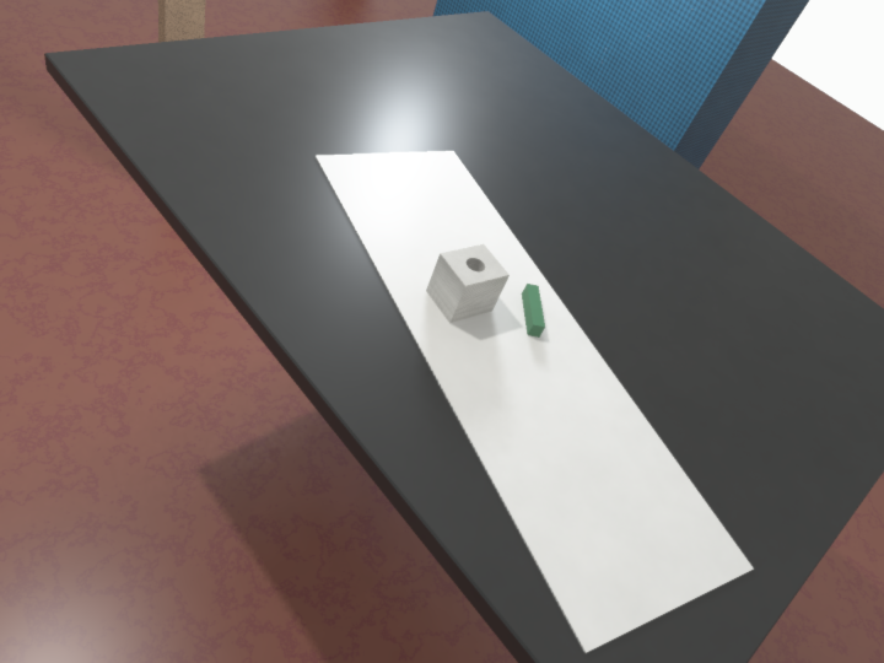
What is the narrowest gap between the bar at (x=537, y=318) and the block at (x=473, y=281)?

about 41mm

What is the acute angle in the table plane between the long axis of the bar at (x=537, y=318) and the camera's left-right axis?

about 89 deg

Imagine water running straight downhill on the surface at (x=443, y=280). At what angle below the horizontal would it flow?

about 90 deg

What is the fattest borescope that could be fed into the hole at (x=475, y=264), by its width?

about 23mm

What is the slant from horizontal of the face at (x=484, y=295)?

about 90 deg

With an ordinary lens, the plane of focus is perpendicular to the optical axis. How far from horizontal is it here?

about 45 deg

